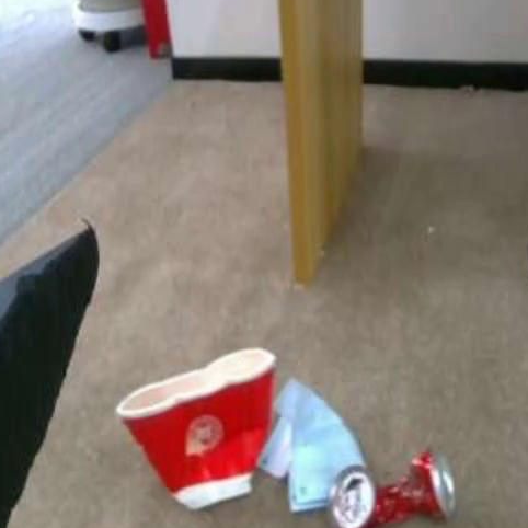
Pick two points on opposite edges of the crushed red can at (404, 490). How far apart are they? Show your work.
Actual size: about 11.3 cm
Edges: (329, 512), (451, 477)
Apparent size = sqrt((451 - 329)^2 + (512 - 477)^2) = 127 px
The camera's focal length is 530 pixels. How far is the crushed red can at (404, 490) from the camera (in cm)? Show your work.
Distance = focal length * actual size / apparent size = 530 * 11.3 / 127 = 47.2 cm
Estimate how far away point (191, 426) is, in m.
0.491
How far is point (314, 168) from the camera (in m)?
0.712
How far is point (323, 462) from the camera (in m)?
0.514
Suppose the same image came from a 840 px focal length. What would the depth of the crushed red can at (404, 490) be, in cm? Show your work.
Distance = focal length * actual size / apparent size = 840 * 11.3 / 127 = 74.7 cm
